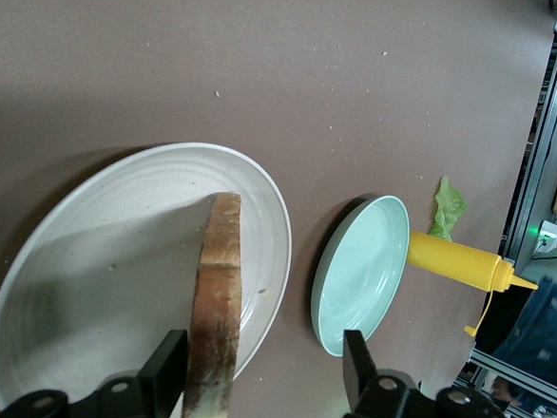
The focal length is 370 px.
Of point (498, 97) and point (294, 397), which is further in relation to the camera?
point (498, 97)

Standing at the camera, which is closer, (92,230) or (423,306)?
(92,230)

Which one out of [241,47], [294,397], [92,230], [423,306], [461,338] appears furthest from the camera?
[461,338]

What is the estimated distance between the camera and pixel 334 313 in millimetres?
443

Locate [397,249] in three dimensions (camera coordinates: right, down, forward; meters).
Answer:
(0.166, 0.056, 0.508)

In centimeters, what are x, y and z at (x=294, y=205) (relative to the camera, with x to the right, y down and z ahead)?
(1.5, -0.3, 34.3)

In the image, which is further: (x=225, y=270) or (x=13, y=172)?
(x=13, y=172)

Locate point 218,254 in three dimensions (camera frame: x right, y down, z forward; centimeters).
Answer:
(-2.6, 2.0, 16.3)

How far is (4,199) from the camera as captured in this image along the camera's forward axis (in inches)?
6.97

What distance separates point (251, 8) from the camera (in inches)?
9.95

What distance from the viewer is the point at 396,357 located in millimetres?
688

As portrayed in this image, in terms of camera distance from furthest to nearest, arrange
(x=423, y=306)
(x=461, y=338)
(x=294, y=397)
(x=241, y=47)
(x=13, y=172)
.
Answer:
(x=461, y=338) > (x=423, y=306) > (x=294, y=397) > (x=241, y=47) > (x=13, y=172)

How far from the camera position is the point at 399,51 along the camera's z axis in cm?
41.2

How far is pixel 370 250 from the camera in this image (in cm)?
47.5

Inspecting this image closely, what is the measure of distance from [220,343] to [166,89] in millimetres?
157

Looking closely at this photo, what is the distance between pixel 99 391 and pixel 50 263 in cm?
9.7

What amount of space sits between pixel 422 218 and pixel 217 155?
18.03 inches

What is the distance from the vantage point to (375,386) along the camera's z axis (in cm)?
11.1

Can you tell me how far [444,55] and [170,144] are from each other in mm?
450

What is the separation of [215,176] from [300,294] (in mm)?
190

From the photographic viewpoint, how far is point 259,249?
1.006 ft

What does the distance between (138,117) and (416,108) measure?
38.4 centimetres

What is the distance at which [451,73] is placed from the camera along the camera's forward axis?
0.54m
